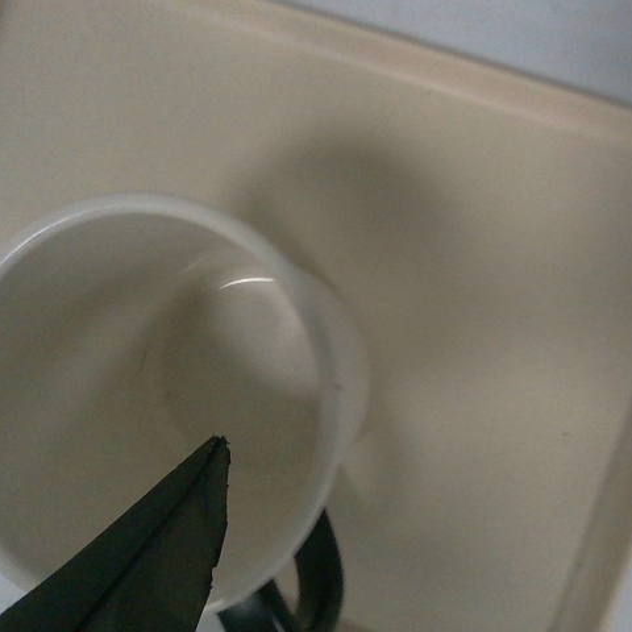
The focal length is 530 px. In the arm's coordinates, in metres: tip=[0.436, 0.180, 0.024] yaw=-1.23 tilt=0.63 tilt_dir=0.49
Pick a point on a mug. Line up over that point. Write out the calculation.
Mug: at (138, 328)
Spot straight below the gripper: (425, 408)
Offset right in the picture ≈ -0.106 m
Offset up in the picture ≈ 0.028 m
Picture right, in the arm's axes = (cos(yaw), sin(yaw)) = (cos(-1.23), sin(-1.23)) = (0.334, -0.942)
Picture up, in the arm's axes = (-sin(yaw), cos(yaw)) = (0.942, 0.334)
Move = offset right × picture right + offset up × picture up = -0.106 × (0.334, -0.942) + 0.028 × (0.942, 0.334) = (-0.009, 0.109) m
Goal = tip + move = (0.436, 0.180) + (-0.009, 0.109) = (0.427, 0.289) m
Distance to move = √((-0.009)² + 0.109²) = 0.109 m
Already lined up (within 0.02 m)? 0.109 ≥ 0.02, so no
